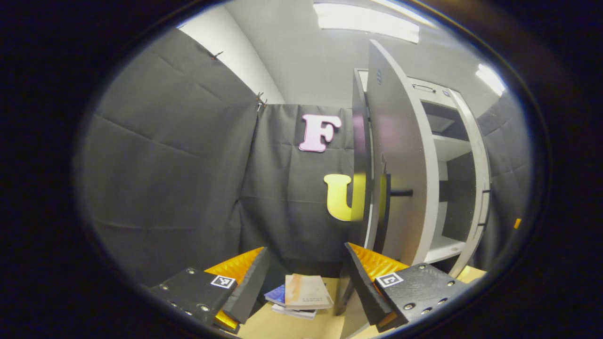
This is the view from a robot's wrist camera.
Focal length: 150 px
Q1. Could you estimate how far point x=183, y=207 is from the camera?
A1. 50.3 cm

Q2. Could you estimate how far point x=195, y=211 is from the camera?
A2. 56.2 cm

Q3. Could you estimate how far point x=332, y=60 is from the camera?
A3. 157.9 cm

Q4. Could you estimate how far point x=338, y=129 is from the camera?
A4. 99.5 cm

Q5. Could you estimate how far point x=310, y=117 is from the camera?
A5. 103.8 cm

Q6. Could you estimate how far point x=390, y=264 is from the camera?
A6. 8.1 cm

